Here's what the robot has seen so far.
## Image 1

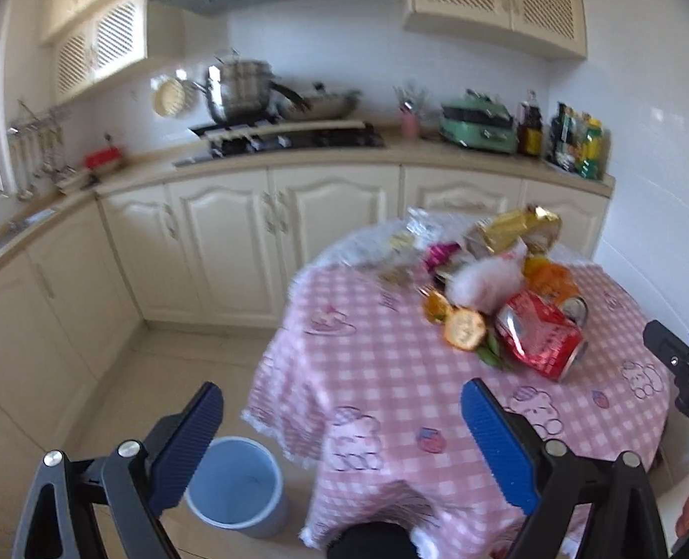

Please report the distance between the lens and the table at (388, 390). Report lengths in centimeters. 27 cm.
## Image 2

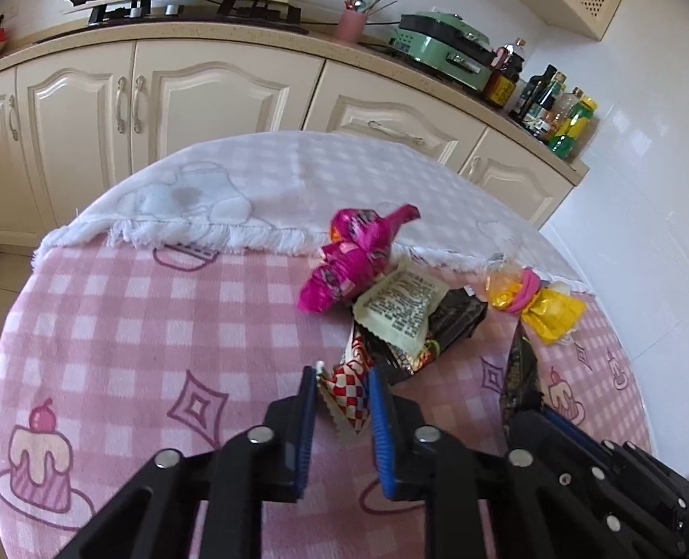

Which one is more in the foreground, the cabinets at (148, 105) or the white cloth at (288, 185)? The white cloth.
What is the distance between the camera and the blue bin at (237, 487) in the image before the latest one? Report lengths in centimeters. 70 cm.
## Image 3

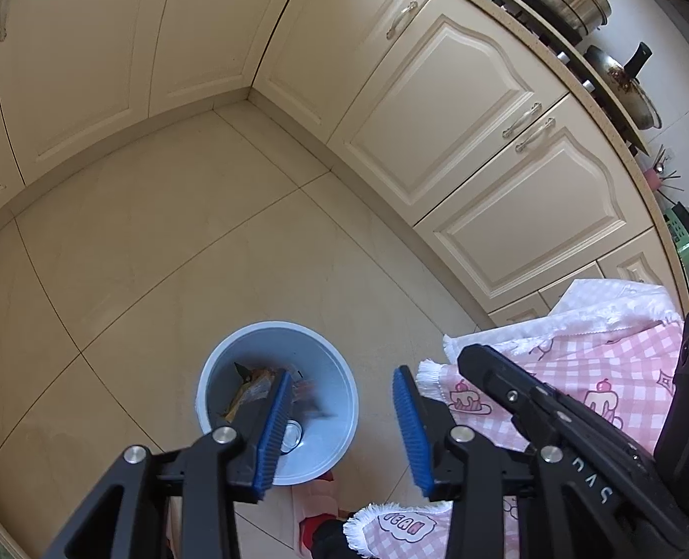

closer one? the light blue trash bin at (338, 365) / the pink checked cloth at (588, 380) The pink checked cloth.
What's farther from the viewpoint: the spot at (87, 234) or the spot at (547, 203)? The spot at (547, 203).
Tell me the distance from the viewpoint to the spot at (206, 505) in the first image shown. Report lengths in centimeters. 55 cm.
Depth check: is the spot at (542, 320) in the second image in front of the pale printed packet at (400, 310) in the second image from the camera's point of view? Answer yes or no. No.
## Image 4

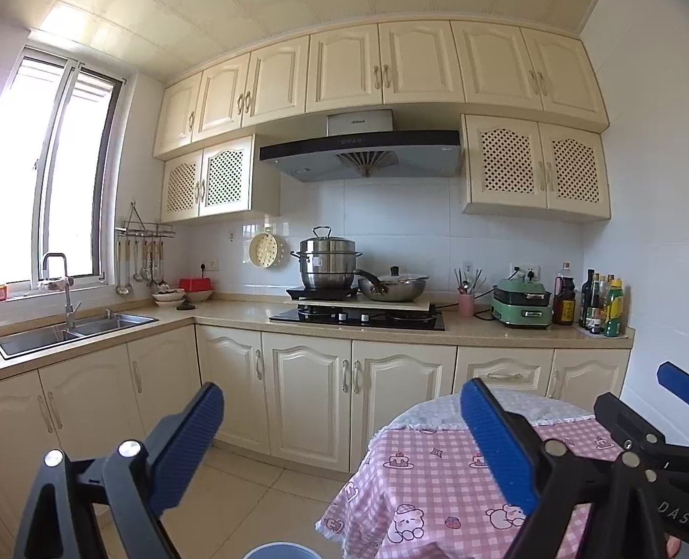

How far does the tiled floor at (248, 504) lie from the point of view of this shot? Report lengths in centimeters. 106 cm.
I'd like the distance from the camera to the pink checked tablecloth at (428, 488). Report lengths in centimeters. 40 cm.
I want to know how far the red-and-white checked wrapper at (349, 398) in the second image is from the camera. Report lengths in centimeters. 11 cm.
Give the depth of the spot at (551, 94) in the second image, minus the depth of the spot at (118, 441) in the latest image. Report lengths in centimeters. -20 cm.
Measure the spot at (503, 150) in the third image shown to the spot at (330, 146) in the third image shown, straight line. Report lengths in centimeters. 57 cm.
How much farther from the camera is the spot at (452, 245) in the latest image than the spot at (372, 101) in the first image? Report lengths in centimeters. 36 cm.
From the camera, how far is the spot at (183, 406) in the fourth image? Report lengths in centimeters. 130 cm.
